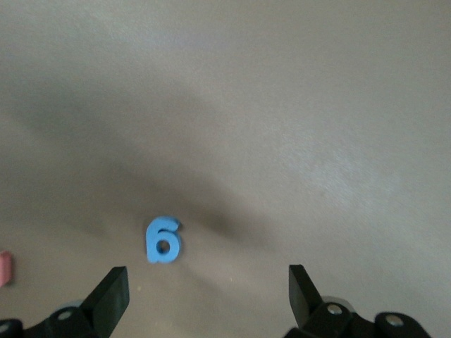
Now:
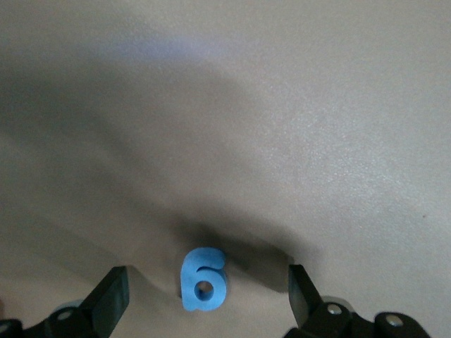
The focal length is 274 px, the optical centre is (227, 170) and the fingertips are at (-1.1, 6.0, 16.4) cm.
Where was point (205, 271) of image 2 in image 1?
[164, 232]
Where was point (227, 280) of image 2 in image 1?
[181, 239]
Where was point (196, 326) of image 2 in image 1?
[157, 275]
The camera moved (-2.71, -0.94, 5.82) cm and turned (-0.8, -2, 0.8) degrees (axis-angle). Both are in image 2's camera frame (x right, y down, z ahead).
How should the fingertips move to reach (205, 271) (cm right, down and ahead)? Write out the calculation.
Same point in image 1: (164, 232)
Lens distortion: small
Corrected for the turn = (164, 232) rotated by (0.8, 2, -0.8) degrees = (175, 228)
Shift in y = 228 - 271 = -43 px
Pixels from centre = 228 - 170 = 58 px
Depth = (focal length * move down - pixels from centre * move ahead) / shift = (274 * (-0.94) - 58 * 5.82) / (-43) = (-257.56 - 337.56) / (-43) = -595.12 / (-43) = 13.8 cm
Right of the camera = (x - centre x) * depth / focal length = (205 - 227) * 13.8 / 274 = -1.1 cm
Down from the camera = (y - centre y) * depth / focal length = (271 - 170) * 13.8 / 274 = 5.1 cm
From the fingertips = (right, down, depth) - fingertips = (-1.1, 5.1, 13.8) - (-1.1, 6.0, 16.4) = (0.0, -0.9, -2.6) cm
Between the fingers? maybe
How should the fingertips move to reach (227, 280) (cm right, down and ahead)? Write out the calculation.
Same point in image 1: (181, 239)
Lens distortion: small
Corrected for the turn = (181, 239) rotated by (0.8, 2, -0.8) degrees = (192, 235)
Shift in y = 235 - 280 = -45 px
Pixels from centre = 235 - 170 = 65 px
Depth = (focal length * move down - pixels from centre * move ahead) / shift = (274 * (-0.94) - 65 * 5.82) / (-45) = (-257.56 - 378.3) / (-45) = -635.86 / (-45) = 14.1 cm
Right of the camera = (x - centre x) * depth / focal length = (227 - 227) * 14.1 / 274 = 0.0 cm
Down from the camera = (y - centre y) * depth / focal length = (280 - 170) * 14.1 / 274 = 5.7 cm
From the fingertips = (right, down, depth) - fingertips = (0.0, 5.7, 14.1) - (-1.1, 6.0, 16.4) = (1.1, -0.3, -2.3) cm
Between the fingers? yes
